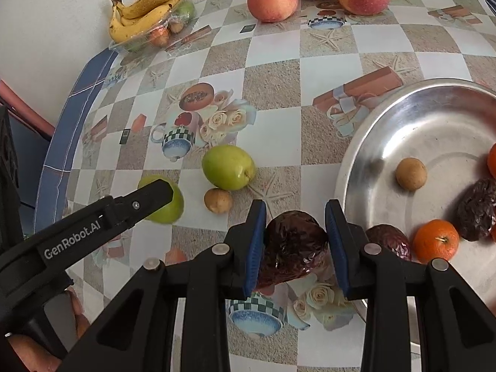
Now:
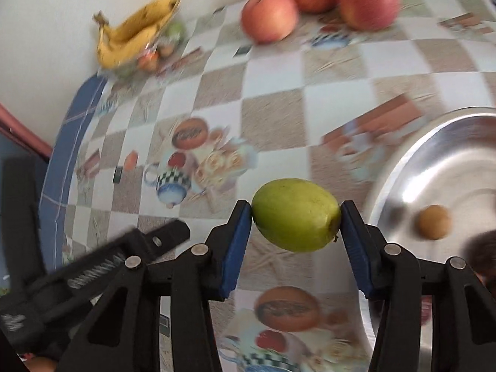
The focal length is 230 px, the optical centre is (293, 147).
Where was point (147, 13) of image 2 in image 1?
out of view
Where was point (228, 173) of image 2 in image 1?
[229, 128]
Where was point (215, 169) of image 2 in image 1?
[218, 126]
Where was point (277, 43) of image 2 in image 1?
[279, 22]
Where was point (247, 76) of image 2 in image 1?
[250, 49]
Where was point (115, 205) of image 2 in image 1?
[120, 163]
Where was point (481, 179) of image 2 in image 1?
[458, 144]
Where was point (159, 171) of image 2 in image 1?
[166, 129]
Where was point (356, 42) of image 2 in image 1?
[349, 24]
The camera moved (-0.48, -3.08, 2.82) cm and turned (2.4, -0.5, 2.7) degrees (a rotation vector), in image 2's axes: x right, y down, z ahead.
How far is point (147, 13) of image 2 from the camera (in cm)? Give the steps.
Same point in image 1: out of view, so can't triangulate
Estimated depth ≈ 26.4 cm
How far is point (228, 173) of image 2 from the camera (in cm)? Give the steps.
Same point in image 1: (229, 128)
Lens distortion: small
Corrected for the turn = (229, 128) rotated by (-2.4, 0.5, -2.7) degrees = (231, 141)
Disparity in y = 141 − 173 = -32 px
Pixels from centre = 141 − 147 = -6 px
Depth = (focal length × move down − pixels from centre × move ahead) / disparity = (230 × (-3.08) − (-6) × 2.82) / (-32) = (-708.4 − (-16.92)) / (-32) = -691.48 / (-32) = 21.6 cm
